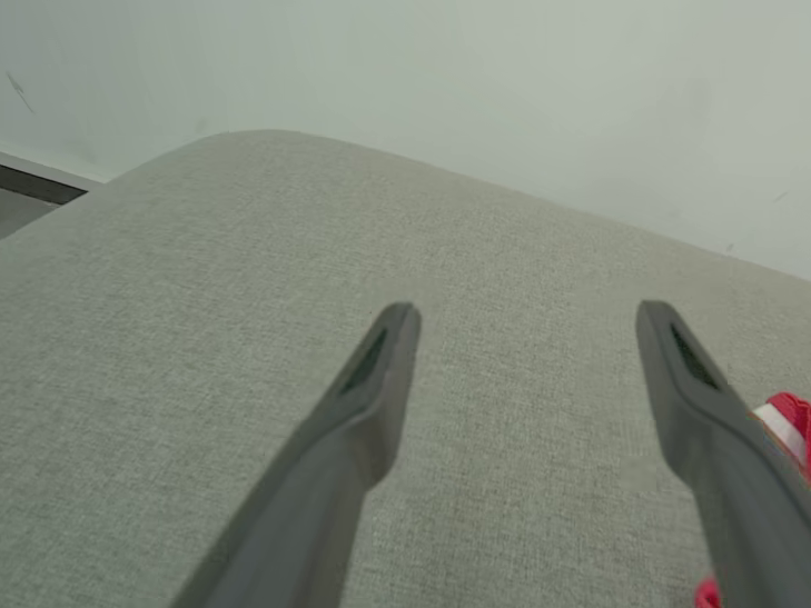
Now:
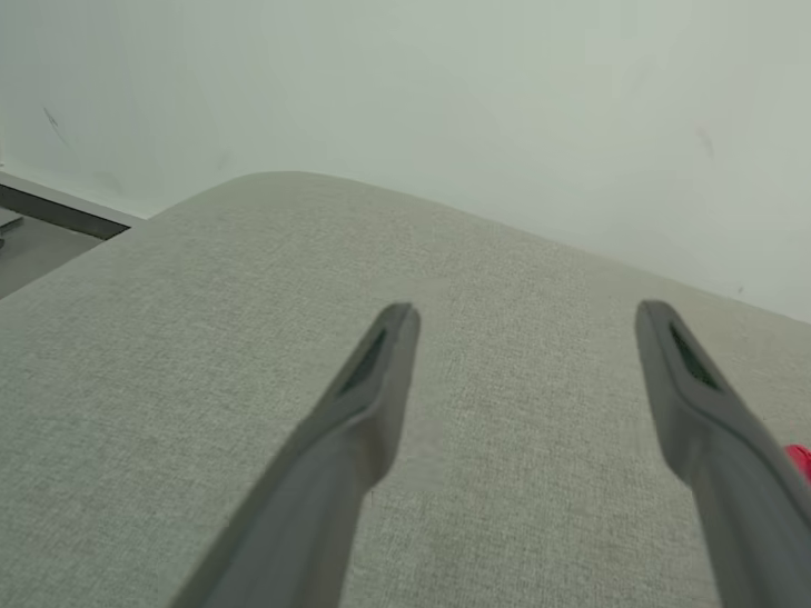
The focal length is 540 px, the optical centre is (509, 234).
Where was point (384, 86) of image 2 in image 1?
[361, 42]
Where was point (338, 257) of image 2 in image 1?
[311, 214]
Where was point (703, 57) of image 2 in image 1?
[691, 5]
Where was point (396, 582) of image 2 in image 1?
[370, 540]
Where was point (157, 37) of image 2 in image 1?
out of view
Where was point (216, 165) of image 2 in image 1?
[190, 129]
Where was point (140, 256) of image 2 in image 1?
[102, 216]
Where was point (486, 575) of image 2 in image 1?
[465, 529]
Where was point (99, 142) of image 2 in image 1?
[67, 109]
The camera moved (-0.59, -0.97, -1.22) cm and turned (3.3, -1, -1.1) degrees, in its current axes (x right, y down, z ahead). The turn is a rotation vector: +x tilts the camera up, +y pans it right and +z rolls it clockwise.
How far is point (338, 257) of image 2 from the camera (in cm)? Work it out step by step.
Same point in image 1: (311, 214)
Lens distortion: small
Without the rotation = (311, 214) rotated by (-3.3, 1, 1.1) degrees = (322, 241)
Disparity in x = 322 - 338 = -16 px
Pixels from centre = 322 - 509 = -187 px
Depth = (focal length * move right - pixels from centre * move ahead) / disparity = (540 * (-0.59) - (-187) * (-1.22)) / (-16) = (-318.6 - 228.14) / (-16) = -546.74 / (-16) = 34.2 cm
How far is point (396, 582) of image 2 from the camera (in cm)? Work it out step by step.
Same point in image 1: (370, 540)
Lens distortion: small
Without the rotation = (370, 540) rotated by (-3.3, 1, 1.1) degrees = (369, 578)
Disparity in x = 369 - 396 = -27 px
Pixels from centre = 369 - 509 = -140 px
Depth = (focal length * move right - pixels from centre * move ahead) / disparity = (540 * (-0.59) - (-140) * (-1.22)) / (-27) = (-318.6 - 170.8) / (-27) = -489.4 / (-27) = 18.1 cm
